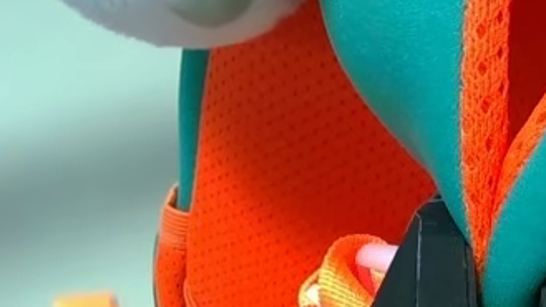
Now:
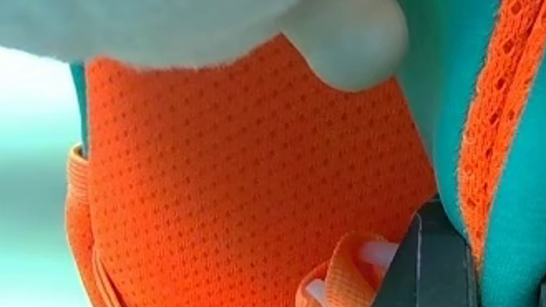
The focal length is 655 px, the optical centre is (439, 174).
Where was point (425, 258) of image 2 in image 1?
on the gripper
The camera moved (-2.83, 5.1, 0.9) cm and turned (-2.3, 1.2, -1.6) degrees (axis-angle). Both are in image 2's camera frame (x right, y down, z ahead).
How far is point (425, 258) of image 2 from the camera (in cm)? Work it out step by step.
Same point in image 1: it moves with the camera, so can't triangulate
Estimated depth ~ 10.0 cm
